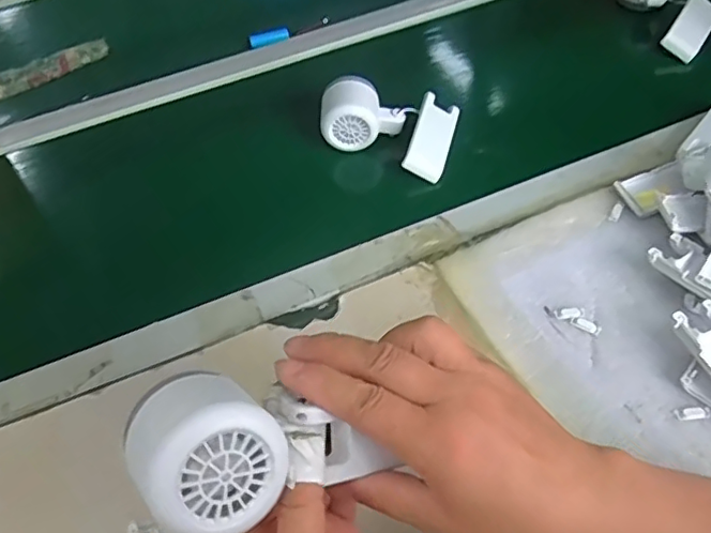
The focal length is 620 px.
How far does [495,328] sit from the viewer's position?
48.8cm

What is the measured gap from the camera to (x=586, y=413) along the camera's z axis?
1.453 feet

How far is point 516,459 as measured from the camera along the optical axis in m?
0.26

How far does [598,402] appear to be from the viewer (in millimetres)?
445

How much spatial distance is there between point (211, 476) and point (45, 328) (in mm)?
915

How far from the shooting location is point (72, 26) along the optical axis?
88.3 cm

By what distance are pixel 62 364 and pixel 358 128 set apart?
33.9cm

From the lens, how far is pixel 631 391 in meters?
0.45

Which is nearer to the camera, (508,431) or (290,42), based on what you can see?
(508,431)

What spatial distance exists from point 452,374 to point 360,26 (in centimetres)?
61.2

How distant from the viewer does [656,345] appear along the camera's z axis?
46.7cm

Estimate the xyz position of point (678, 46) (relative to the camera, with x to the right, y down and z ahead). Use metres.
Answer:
(0.350, -0.238, 0.667)

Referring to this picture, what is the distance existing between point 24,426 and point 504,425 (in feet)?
1.26

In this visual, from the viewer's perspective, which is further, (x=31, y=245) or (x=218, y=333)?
(x=31, y=245)

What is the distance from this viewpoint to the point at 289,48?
0.77 m

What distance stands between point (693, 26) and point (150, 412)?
0.69m

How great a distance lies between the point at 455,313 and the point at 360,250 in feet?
0.34

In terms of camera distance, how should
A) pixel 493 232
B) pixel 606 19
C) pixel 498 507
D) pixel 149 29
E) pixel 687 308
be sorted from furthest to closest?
pixel 149 29 → pixel 606 19 → pixel 493 232 → pixel 687 308 → pixel 498 507

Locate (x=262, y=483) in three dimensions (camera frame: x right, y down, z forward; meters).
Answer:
(-0.038, 0.089, 0.255)

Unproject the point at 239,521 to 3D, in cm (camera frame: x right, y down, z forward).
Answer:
(-4.7, 10.3, 25.1)

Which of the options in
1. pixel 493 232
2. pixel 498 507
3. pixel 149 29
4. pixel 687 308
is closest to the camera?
pixel 498 507

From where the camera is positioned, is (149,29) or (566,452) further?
(149,29)

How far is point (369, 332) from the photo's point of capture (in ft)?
1.66
